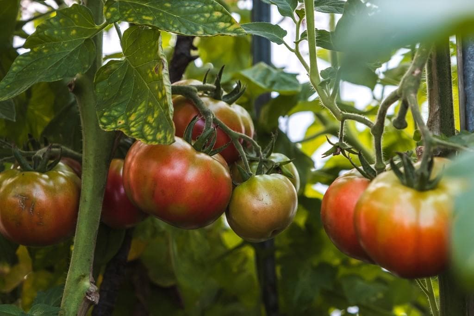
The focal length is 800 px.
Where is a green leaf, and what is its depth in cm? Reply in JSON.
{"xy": [137, 89], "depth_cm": 67.1}
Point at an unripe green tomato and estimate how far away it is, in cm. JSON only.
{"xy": [261, 207], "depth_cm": 69.7}
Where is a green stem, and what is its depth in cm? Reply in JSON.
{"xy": [380, 130], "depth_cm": 60.8}
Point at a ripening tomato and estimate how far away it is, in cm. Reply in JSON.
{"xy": [406, 224], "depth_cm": 53.2}
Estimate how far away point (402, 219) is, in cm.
53.2
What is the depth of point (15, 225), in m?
0.723
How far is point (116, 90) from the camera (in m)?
0.680
